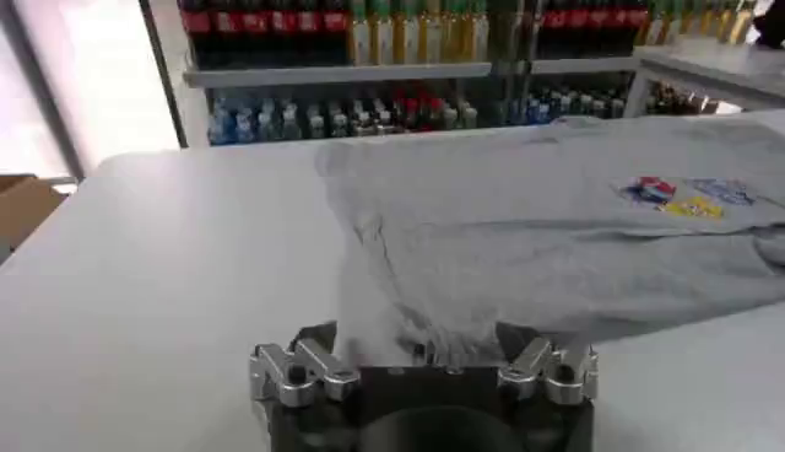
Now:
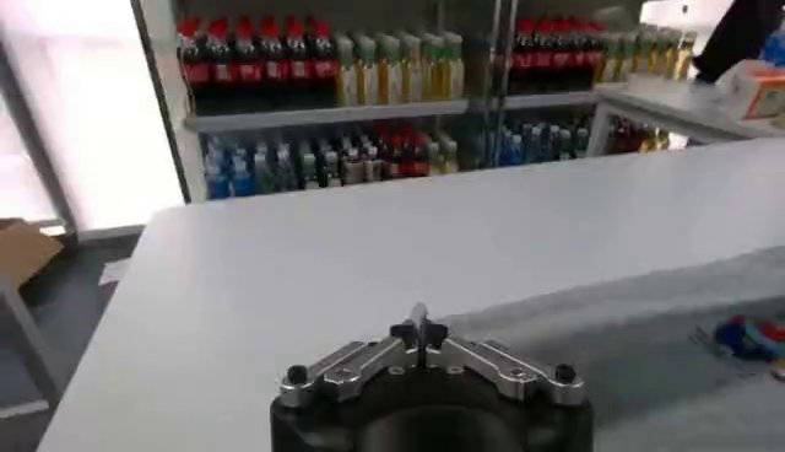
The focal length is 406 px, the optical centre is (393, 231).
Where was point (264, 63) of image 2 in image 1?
[269, 13]
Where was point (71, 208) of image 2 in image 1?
[82, 164]
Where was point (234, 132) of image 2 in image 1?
[240, 89]
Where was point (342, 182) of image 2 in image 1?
hidden
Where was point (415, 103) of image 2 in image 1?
[433, 64]
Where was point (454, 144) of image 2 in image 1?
[473, 111]
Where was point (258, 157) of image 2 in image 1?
[263, 117]
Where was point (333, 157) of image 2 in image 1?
[342, 121]
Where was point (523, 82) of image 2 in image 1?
[554, 44]
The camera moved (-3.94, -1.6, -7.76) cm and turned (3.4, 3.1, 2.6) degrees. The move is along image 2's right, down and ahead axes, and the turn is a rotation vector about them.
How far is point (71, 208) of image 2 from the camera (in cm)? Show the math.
Same point in image 1: (82, 164)
Lens distortion: small
With the camera's turn undone = (82, 164) rotated by (-3.4, -3.1, -2.6) degrees = (46, 201)
Parallax in x = 46 - 71 = -25 px
Pixels from centre = 46 - 393 = -347 px
Depth = (focal length * move right - pixels from centre * move ahead) / parallax = (406 * (-3.94) - (-347) * (-7.76)) / (-25) = (-1599.64 - 2692.72) / (-25) = -4292.36 / (-25) = 171.7 cm
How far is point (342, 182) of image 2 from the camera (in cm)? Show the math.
Same point in image 1: hidden, so can't triangulate
Depth ~ 139.1 cm
